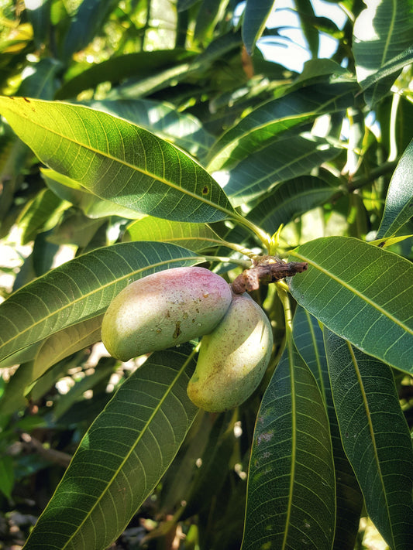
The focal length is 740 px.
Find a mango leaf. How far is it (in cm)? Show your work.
Position in the image: (279, 120)
Edge pixels: (209, 157), (352, 83)
Apparent size = sqrt((352 - 209)^2 + (157 - 83)^2) = 161 px
Real size: about 14.1 cm
Distance from the camera = focal length * real size / apparent size = 740 * 14.1 / 161 = 64.8 cm
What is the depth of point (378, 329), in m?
0.45
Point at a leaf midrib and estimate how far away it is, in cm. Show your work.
Position in the image: (125, 162)
Edge pixels: (9, 108), (232, 212)
Apparent size = sqrt((232 - 9)^2 + (212 - 108)^2) = 246 px
Real size: about 18.3 cm
Distance from the camera = focal length * real size / apparent size = 740 * 18.3 / 246 = 55.0 cm
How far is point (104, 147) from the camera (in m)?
0.51
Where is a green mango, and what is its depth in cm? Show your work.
Position in the image: (163, 312)
Edge pixels: (101, 338), (228, 285)
Apparent size = sqrt((228 - 101)^2 + (338 - 285)^2) = 138 px
Real size: about 8.7 cm
Distance from the camera = focal length * real size / apparent size = 740 * 8.7 / 138 = 46.7 cm
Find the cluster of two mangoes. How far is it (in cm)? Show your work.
Position in the image: (190, 319)
Edge pixels: (118, 295), (266, 367)
Apparent size = sqrt((266 - 118)^2 + (367 - 295)^2) = 165 px
Real size: about 10.7 cm
Distance from the camera = focal length * real size / apparent size = 740 * 10.7 / 165 = 48.0 cm
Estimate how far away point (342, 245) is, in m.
0.48
